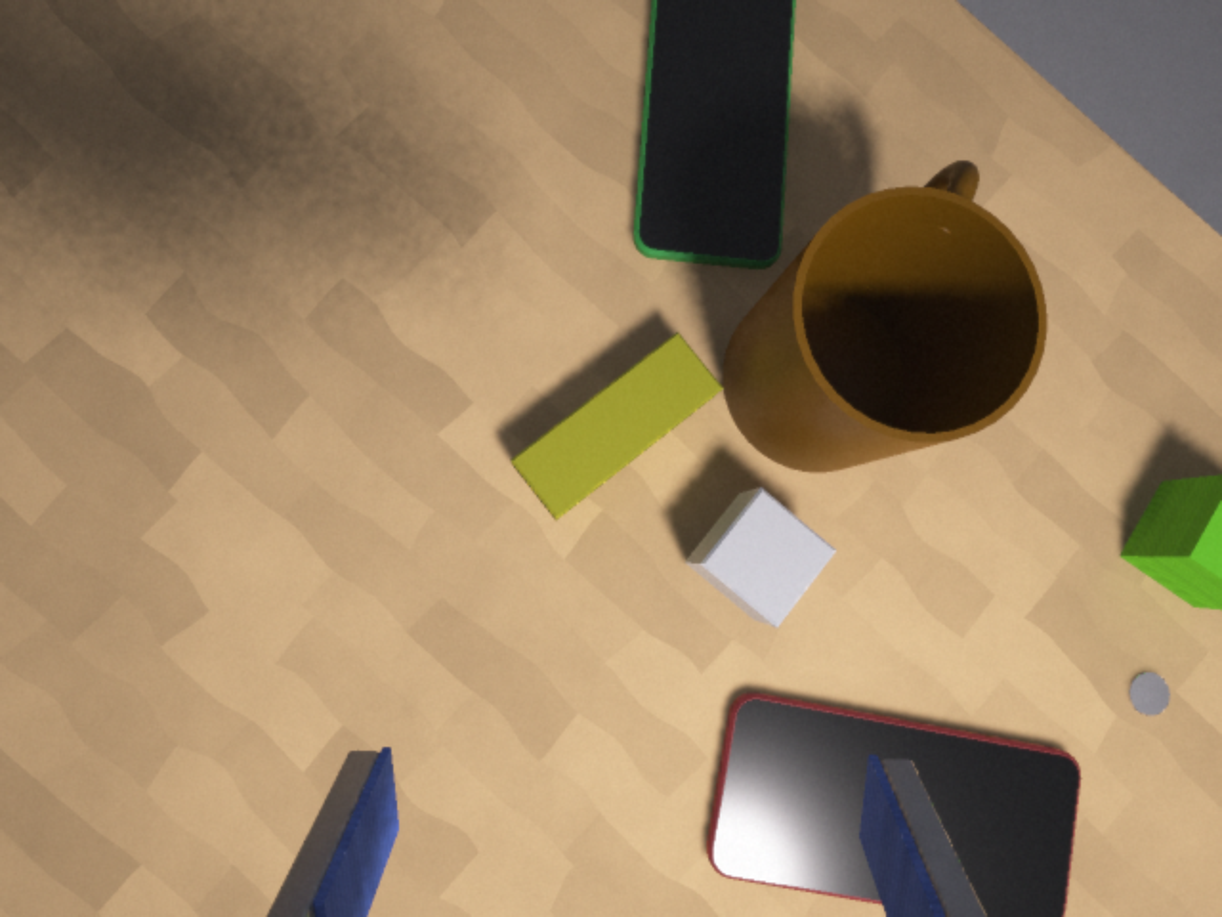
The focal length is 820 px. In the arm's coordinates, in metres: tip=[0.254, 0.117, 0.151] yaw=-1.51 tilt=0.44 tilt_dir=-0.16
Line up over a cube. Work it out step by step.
Cube: pixel (760, 556)
Going straight down, the gripper lands at: (575, 636)
Error right in the picture ≈ 0.071 m
Error up in the picture ≈ 0.036 m
Picture right, in the arm's axes = (cos(yaw), sin(yaw)) = (cos(-1.51), sin(-1.51)) = (0.061, -0.998)
Picture up, in the arm's axes = (-sin(yaw), cos(yaw)) = (0.998, 0.061)
Move = error right · picture right + error up · picture up = 0.071 · (0.061, -0.998) + 0.036 · (0.998, 0.061) = (0.040, -0.069) m
Target = tip + move = (0.254, 0.117) + (0.040, -0.069) = (0.294, 0.048) m
Distance to move = √(0.040² + (-0.069)²) = 0.080 m
Already lined up (within 0.02 m)? 0.080 ≥ 0.02, so no
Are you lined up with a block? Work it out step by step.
Block: pixel (615, 426)
Going straight down, the gripper lands at: (575, 636)
Error right in the picture ≈ 0.014 m
Error up in the picture ≈ 0.089 m
Picture right, in the arm's axes = (cos(yaw), sin(yaw)) = (cos(-1.51), sin(-1.51)) = (0.061, -0.998)
Picture up, in the arm's axes = (-sin(yaw), cos(yaw)) = (0.998, 0.061)
Move = error right · picture right + error up · picture up = 0.014 · (0.061, -0.998) + 0.089 · (0.998, 0.061) = (0.090, -0.009) m
Target = tip + move = (0.254, 0.117) + (0.090, -0.009) = (0.344, 0.108) m
Distance to move = √(0.090² + (-0.009)²) = 0.090 m
Lined up (within 0.02 m)? 0.090 ≥ 0.02, so no
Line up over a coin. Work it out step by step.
Coin: pixel (1148, 694)
Going straight down, the gripper lands at: (575, 636)
Error right in the picture ≈ 0.260 m
Error up in the picture ≈ -0.025 m
Picture right, in the arm's axes = (cos(yaw), sin(yaw)) = (cos(-1.51), sin(-1.51)) = (0.061, -0.998)
Picture up, in the arm's axes = (-sin(yaw), cos(yaw)) = (0.998, 0.061)
Move = error right · picture right + error up · picture up = 0.260 · (0.061, -0.998) + (-0.025) · (0.998, 0.061) = (-0.009, -0.261) m
Target = tip + move = (0.254, 0.117) + (-0.009, -0.261) = (0.245, -0.144) m
Distance to move = √((-0.009)² + (-0.261)²) = 0.261 m
Already lined up (within 0.02 m)? 0.261 ≥ 0.02, so no
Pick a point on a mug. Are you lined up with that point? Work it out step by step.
Mug: pixel (888, 331)
Going straight down, the gripper lands at: (575, 636)
Error right in the picture ≈ 0.142 m
Error up in the picture ≈ 0.139 m
Picture right, in the arm's axes = (cos(yaw), sin(yaw)) = (cos(-1.51), sin(-1.51)) = (0.061, -0.998)
Picture up, in the arm's axes = (-sin(yaw), cos(yaw)) = (0.998, 0.061)
Move = error right · picture right + error up · picture up = 0.142 · (0.061, -0.998) + 0.139 · (0.998, 0.061) = (0.147, -0.133) m
Target = tip + move = (0.254, 0.117) + (0.147, -0.133) = (0.401, -0.016) m
Distance to move = √(0.147² + (-0.133)²) = 0.198 m
Lined up (within 0.02 m)? 0.198 ≥ 0.02, so no
